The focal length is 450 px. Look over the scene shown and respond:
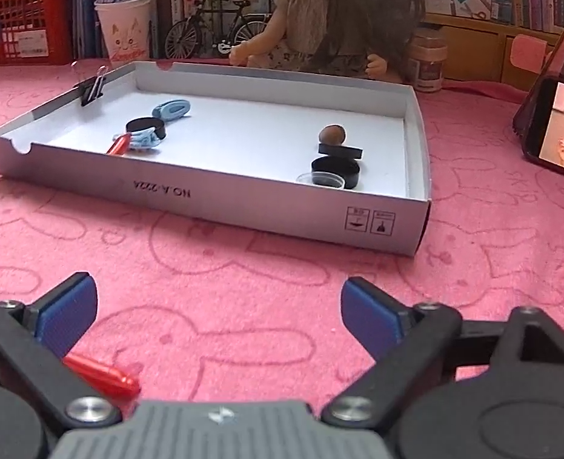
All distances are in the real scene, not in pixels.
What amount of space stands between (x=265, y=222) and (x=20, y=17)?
60.2 cm

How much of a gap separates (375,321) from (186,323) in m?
0.12

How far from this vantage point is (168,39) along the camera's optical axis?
60.0cm

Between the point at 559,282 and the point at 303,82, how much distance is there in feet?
1.00

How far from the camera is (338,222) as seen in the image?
0.24 meters

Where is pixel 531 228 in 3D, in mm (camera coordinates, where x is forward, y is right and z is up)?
(276, 172, -4)

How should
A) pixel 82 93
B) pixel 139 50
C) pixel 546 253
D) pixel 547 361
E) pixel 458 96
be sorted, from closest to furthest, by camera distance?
1. pixel 547 361
2. pixel 546 253
3. pixel 82 93
4. pixel 458 96
5. pixel 139 50

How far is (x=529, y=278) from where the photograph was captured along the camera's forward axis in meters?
0.23

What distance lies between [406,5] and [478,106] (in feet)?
0.49

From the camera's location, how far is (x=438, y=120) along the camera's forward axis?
0.43m

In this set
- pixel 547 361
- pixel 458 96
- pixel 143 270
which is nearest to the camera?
pixel 547 361

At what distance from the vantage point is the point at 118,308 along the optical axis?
20.2 cm

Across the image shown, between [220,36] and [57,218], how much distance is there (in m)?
0.43

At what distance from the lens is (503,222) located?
28.0cm

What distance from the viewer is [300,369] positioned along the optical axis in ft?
0.60

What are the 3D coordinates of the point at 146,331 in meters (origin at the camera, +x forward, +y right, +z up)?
(0.195, -0.060, -0.047)

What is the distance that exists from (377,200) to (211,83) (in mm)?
287

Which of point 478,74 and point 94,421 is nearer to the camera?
point 94,421

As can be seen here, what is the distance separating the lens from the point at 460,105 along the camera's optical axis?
0.48 m

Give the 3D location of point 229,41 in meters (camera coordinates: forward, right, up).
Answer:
(0.585, -0.070, 0.259)

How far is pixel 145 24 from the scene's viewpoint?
542 millimetres

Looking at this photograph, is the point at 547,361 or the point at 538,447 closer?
the point at 538,447

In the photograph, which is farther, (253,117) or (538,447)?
(253,117)
